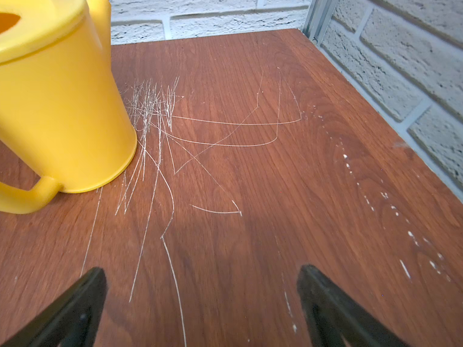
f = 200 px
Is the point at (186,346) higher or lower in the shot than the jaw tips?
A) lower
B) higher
A
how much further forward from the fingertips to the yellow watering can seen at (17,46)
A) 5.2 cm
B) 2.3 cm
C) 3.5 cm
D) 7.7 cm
A
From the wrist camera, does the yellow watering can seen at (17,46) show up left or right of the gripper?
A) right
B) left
B
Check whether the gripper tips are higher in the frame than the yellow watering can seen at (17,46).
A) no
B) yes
A
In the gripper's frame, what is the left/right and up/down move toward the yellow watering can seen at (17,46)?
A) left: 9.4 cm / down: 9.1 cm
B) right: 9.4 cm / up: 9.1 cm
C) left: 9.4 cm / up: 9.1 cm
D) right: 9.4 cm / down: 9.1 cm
C
